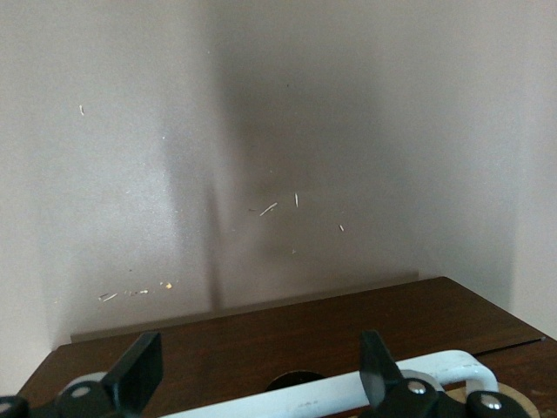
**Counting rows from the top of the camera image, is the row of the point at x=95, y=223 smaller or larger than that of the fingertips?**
smaller

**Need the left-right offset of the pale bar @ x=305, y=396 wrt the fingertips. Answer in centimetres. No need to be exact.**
right by 2 cm

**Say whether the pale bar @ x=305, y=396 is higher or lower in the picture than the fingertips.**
lower

